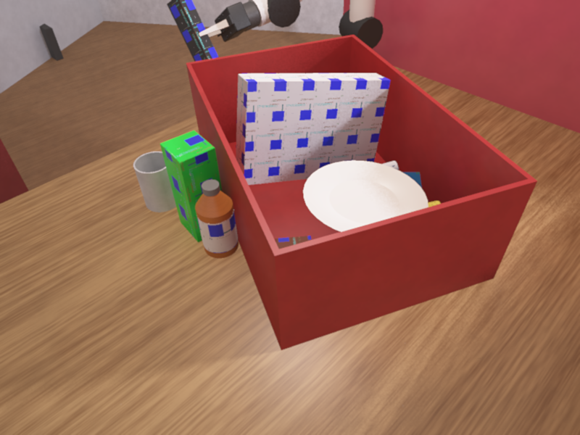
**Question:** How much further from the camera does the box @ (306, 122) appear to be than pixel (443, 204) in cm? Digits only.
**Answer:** 25

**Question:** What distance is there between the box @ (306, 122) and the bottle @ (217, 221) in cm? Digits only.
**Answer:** 26

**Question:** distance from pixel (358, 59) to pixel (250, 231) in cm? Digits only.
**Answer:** 58

